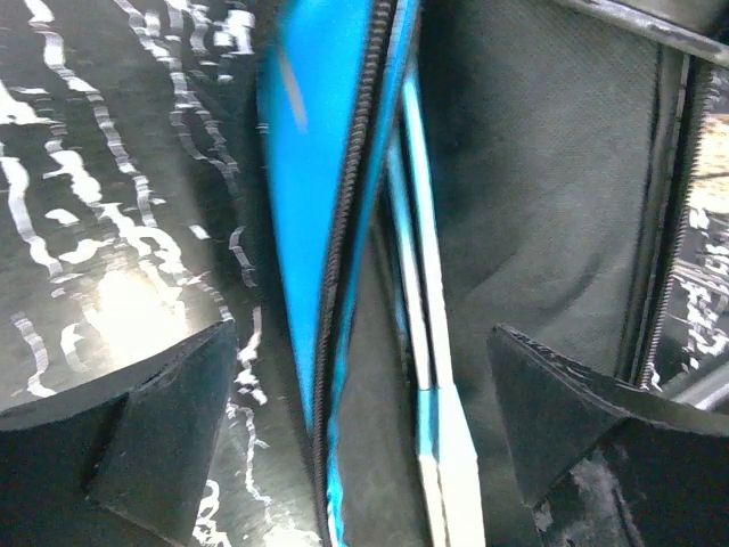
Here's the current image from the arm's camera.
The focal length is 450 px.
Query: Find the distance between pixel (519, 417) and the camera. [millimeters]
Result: The depth is 121 millimeters.
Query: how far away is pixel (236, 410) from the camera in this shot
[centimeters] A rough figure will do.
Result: About 28 centimeters.
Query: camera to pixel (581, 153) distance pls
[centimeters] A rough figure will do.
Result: 16 centimeters or so.
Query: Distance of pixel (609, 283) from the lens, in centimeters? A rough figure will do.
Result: 17 centimeters.
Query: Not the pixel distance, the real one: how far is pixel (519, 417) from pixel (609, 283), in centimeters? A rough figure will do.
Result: It's about 8 centimeters.
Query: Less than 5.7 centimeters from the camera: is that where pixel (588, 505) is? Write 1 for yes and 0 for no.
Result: 0
